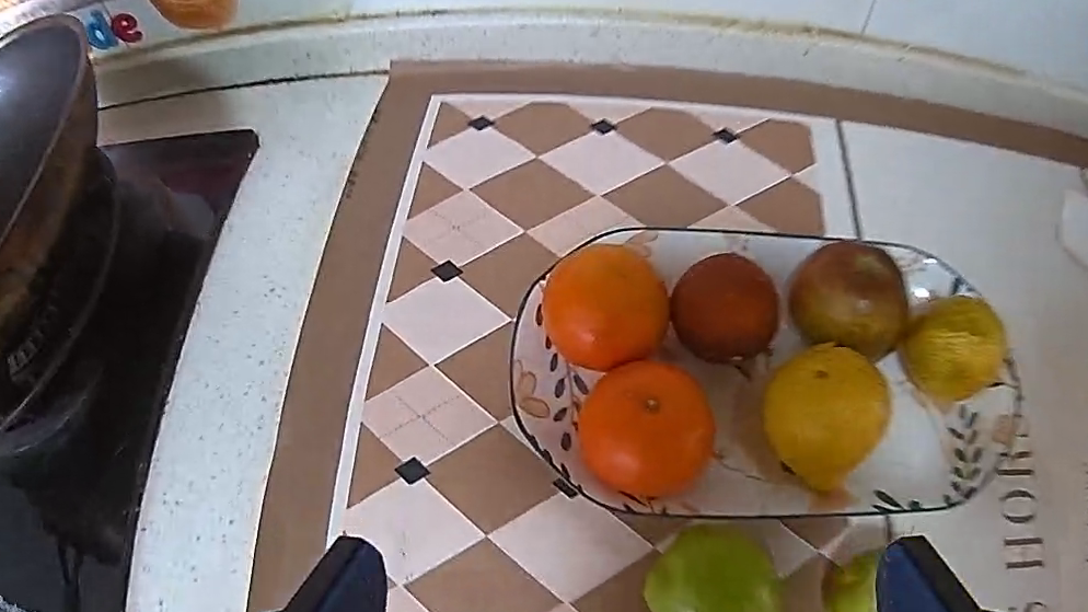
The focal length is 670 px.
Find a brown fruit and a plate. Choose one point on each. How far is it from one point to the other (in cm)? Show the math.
Brown fruit: pixel (722, 299), depth ≈ 31.4 cm
Plate: pixel (936, 458), depth ≈ 33.2 cm
Gap in the image plane ≈ 14.7 cm
Depth gap = 33.2 - 31.4 = 1.8 cm
Straight-line distance = √(gap in the image plane² + depth gap²) = √(14.7² + 1.8²) = 14.8 cm
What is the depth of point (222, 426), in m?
0.333
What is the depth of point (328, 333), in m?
0.359
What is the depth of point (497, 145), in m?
0.421
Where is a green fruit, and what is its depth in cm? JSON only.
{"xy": [710, 591], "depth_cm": 26.4}
